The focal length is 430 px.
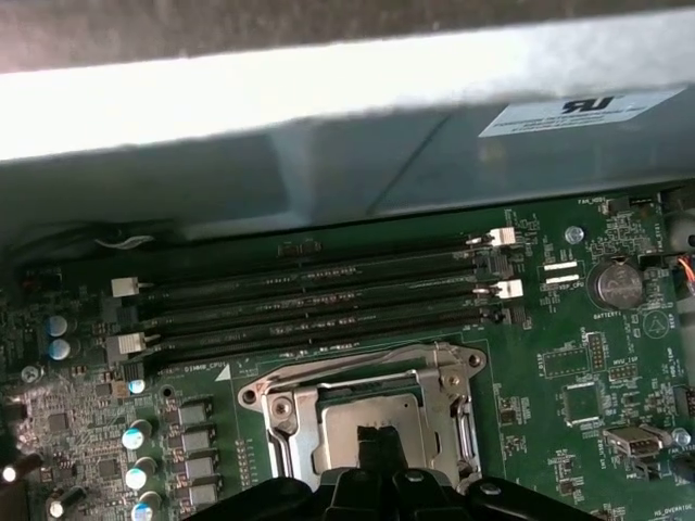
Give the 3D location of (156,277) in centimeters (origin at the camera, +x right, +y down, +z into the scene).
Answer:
(-7.6, 0.5, 17.1)

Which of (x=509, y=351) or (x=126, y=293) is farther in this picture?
(x=509, y=351)

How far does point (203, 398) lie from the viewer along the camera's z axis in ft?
0.56

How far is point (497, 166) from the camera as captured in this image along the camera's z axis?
11.5cm

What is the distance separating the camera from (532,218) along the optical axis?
185mm

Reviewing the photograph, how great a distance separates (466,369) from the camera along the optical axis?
175 millimetres

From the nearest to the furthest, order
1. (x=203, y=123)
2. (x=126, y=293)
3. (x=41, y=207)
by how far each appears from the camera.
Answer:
1. (x=203, y=123)
2. (x=41, y=207)
3. (x=126, y=293)

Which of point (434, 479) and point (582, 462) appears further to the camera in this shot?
point (582, 462)

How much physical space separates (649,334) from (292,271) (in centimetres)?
15.9

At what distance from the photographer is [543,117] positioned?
0.07 m

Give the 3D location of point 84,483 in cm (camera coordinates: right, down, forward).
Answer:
(-10.4, 8.6, 16.7)

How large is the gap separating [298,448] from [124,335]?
7.8 centimetres

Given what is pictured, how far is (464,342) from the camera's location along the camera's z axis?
0.18m

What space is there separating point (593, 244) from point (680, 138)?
8.4 cm

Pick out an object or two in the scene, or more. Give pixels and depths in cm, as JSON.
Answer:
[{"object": "cpu cover", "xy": [364, 384], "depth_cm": 17.2}, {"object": "dull silver-grey square cpu", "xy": [371, 417], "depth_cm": 16.9}, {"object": "green circuit board", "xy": [565, 359], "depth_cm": 18.4}]

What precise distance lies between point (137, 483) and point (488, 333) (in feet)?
0.49

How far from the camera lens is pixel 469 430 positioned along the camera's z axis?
0.17 m

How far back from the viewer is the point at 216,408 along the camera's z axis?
0.17 m
